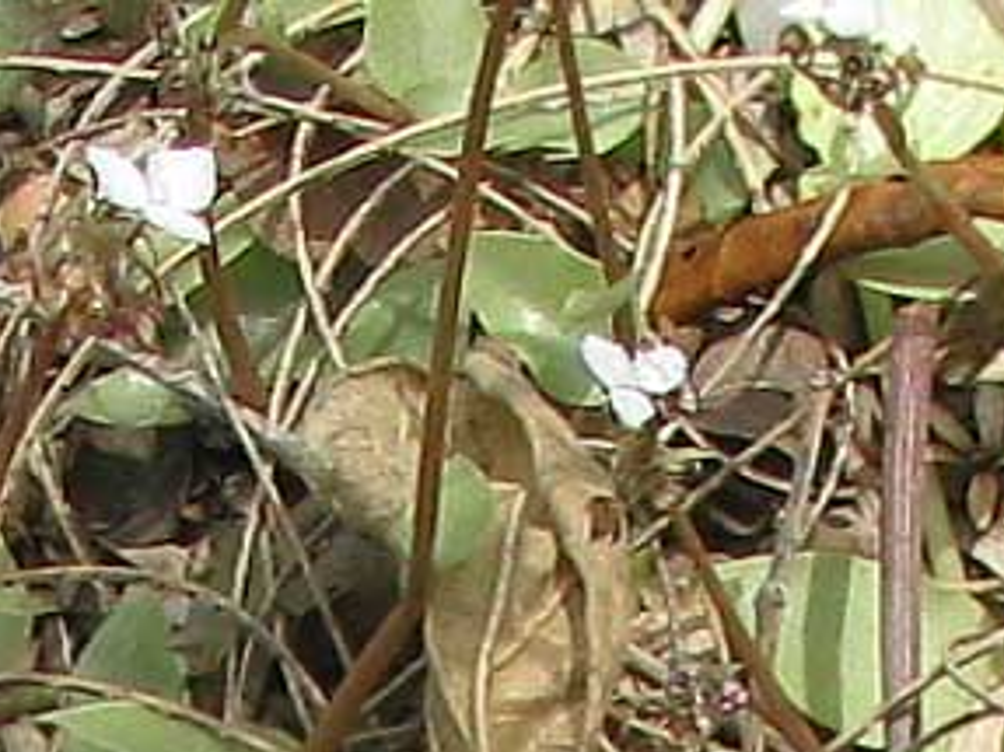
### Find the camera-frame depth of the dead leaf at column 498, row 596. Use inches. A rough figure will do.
12

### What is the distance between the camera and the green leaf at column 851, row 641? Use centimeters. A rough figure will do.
31

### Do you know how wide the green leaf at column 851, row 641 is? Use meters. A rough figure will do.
0.01

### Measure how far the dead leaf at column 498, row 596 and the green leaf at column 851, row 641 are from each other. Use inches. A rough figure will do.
1

